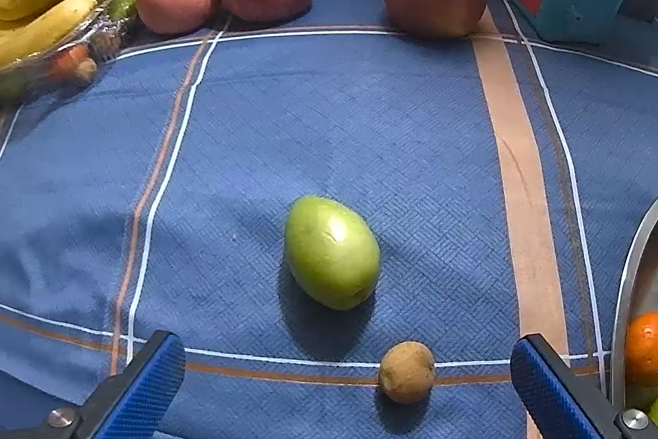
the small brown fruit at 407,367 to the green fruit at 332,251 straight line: 2 inches
